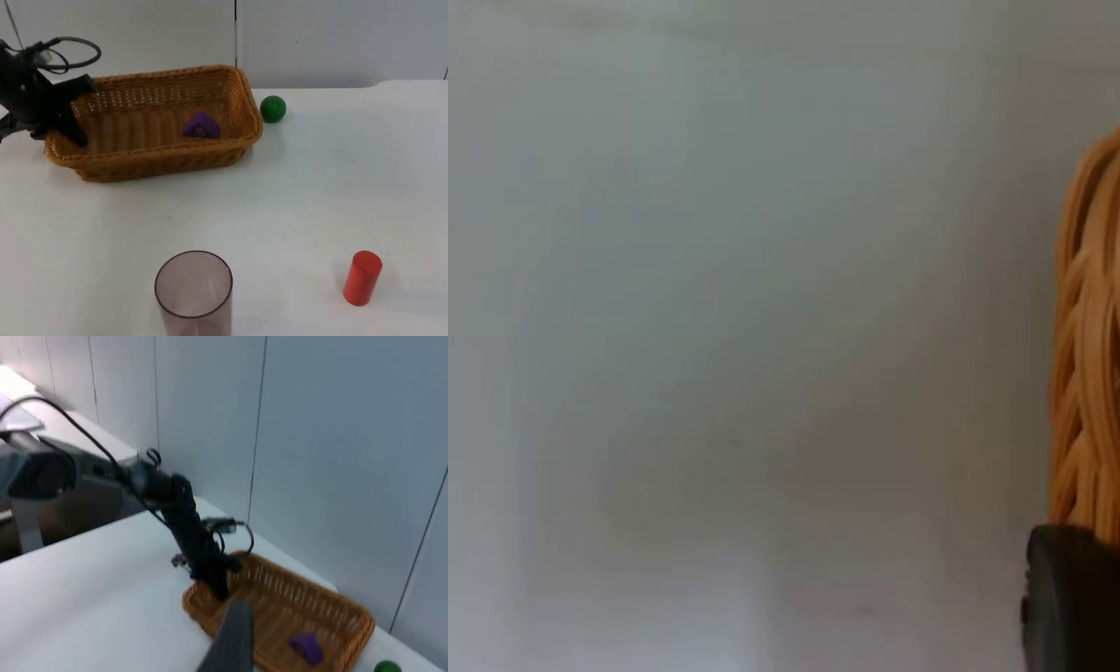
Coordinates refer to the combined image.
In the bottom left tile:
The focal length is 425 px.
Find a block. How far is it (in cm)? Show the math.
Pixel: (306, 646)
Endpoints: (301, 655), (316, 641)
Size in pixels = √((316 − 301)² + (655 − 641)²) = 21 px
Real size ≈ 3.6 cm
Distance from the camera = focal length × real size / size in pixels = 425 × 3.6 / 21 = 72.9 cm
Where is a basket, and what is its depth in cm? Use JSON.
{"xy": [336, 617], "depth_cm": 77.7}
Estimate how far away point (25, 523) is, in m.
1.345
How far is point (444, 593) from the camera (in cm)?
73.6
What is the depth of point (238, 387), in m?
0.958
